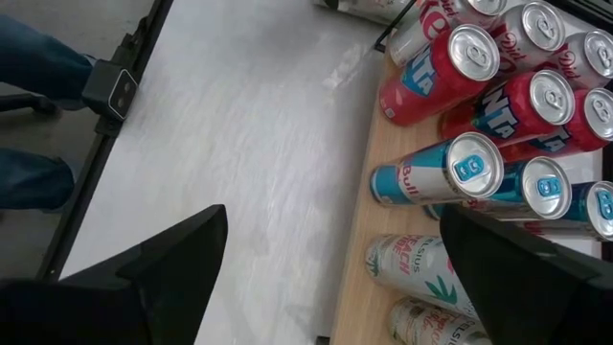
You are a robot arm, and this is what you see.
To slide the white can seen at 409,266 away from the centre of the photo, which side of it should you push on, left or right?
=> left
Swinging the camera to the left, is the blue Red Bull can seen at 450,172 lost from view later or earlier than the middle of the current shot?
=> earlier
